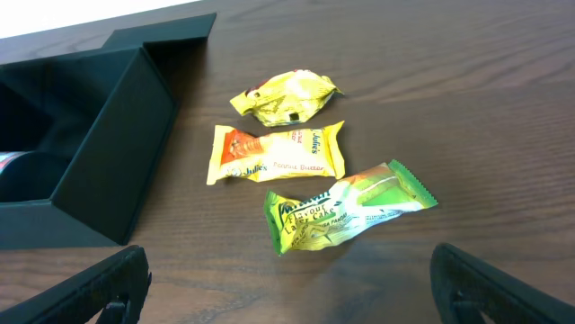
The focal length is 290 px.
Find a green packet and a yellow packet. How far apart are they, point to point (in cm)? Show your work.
Green packet: pixel (372, 196), depth ≈ 20.9 cm
Yellow packet: pixel (294, 153), depth ≈ 25.2 cm
Offset across the image ≈ 6.3 cm
Depth offset = 25.2 - 20.9 = 4.3 cm
Straight-line distance = √(offset across the image² + depth offset²) = √(6.3² + 4.3²) = 7.6 cm
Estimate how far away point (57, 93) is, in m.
0.342
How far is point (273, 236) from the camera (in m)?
0.193
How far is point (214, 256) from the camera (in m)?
0.226
